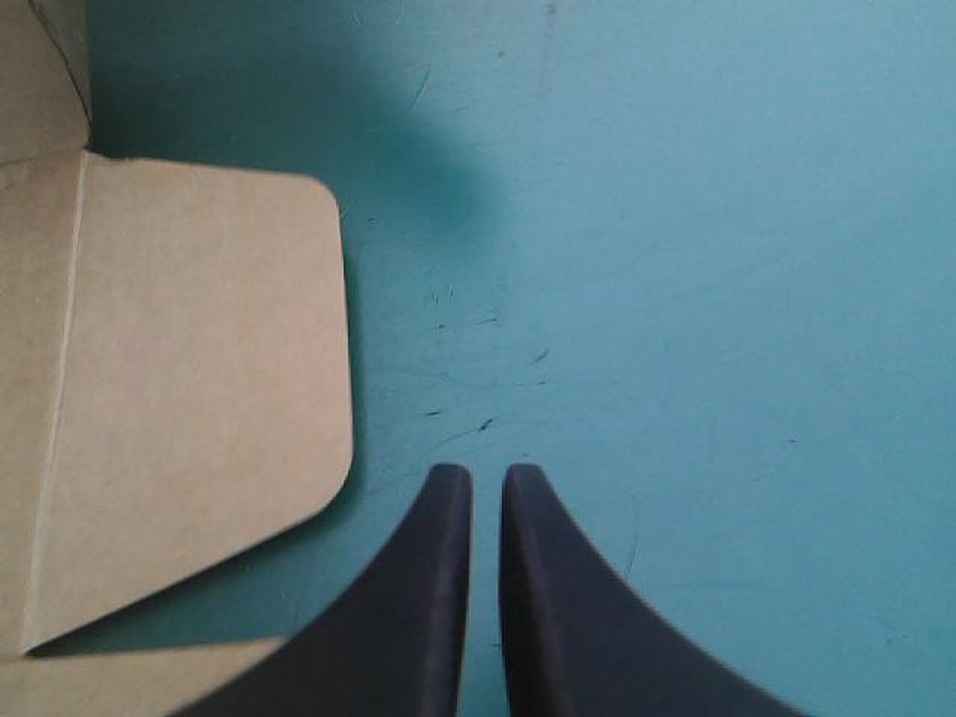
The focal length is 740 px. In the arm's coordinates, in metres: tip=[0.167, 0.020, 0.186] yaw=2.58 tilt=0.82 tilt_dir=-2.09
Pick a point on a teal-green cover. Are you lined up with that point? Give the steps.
Teal-green cover: pixel (672, 224)
Going straight down, the gripper lands at: (495, 595)
Offset right in the picture: about 0.067 m
Offset up in the picture: about 0.134 m
Picture right, in the arm's axes = (cos(yaw), sin(yaw)) = (cos(2.58), sin(2.58)) = (-0.846, 0.533)
Picture up, in the arm's axes = (-sin(yaw), cos(yaw)) = (-0.533, -0.846)
Move = offset right * picture right + offset up * picture up = 0.067 * (-0.846, 0.533) + 0.134 * (-0.533, -0.846) = (-0.128, -0.078) m
Goal = tip + move = (0.167, 0.020) + (-0.128, -0.078) = (0.039, -0.058) m
Distance to move = sqrt((-0.128)^2 + (-0.078)^2) = 0.150 m
Lined up (within 0.02 m)? 0.150 >= 0.02, so no
